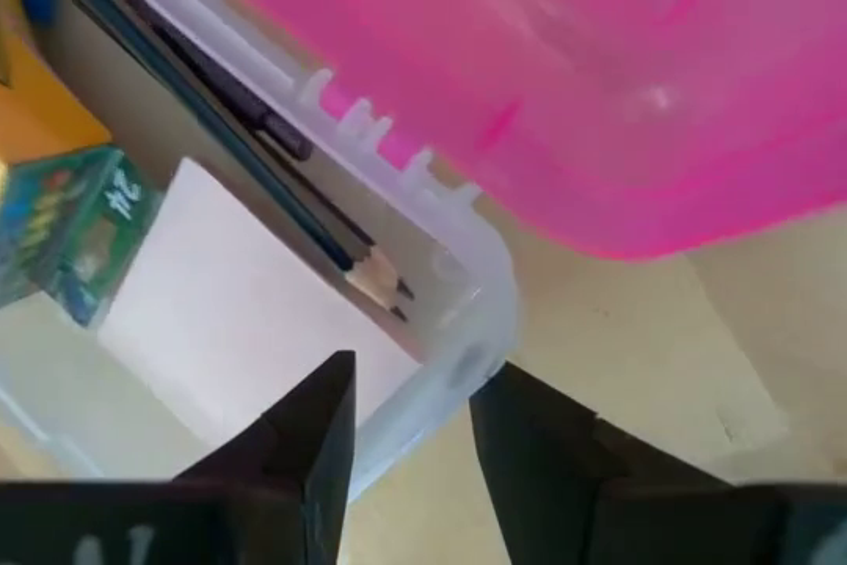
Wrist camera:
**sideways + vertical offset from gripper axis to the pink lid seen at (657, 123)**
Right: 51 millimeters, up: 49 millimeters

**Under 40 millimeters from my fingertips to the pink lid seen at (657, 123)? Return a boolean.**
False

